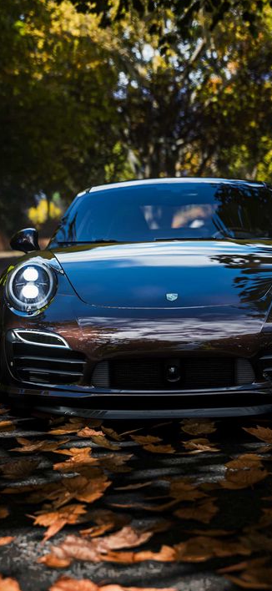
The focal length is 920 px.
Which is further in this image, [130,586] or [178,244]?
[178,244]

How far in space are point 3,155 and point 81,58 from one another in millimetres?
3892

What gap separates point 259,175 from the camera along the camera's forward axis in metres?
52.8

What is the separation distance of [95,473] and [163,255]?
1494 millimetres

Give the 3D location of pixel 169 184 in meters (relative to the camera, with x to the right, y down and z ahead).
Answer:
(0.23, -0.75, 6.19)

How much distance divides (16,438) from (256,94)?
1241 inches

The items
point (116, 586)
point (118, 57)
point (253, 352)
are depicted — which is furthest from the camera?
point (118, 57)

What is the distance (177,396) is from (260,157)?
37538mm

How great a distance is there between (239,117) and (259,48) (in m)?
4.75

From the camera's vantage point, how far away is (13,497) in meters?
3.60

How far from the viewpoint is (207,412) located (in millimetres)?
4354

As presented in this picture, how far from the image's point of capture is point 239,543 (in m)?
2.97

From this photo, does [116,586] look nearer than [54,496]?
Yes

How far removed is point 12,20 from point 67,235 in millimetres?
20294

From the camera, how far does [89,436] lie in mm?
4643

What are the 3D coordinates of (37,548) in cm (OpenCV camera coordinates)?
(-31, 81, 298)

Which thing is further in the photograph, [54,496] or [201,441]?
[201,441]

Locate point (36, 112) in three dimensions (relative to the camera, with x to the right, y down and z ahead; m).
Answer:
(-3.00, -5.52, 28.02)

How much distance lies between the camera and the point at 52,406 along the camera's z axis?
456cm

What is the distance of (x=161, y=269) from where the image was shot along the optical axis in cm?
472

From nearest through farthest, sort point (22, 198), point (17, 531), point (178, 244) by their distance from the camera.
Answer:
point (17, 531) → point (178, 244) → point (22, 198)

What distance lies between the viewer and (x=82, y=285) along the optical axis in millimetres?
4641

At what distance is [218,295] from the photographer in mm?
4481
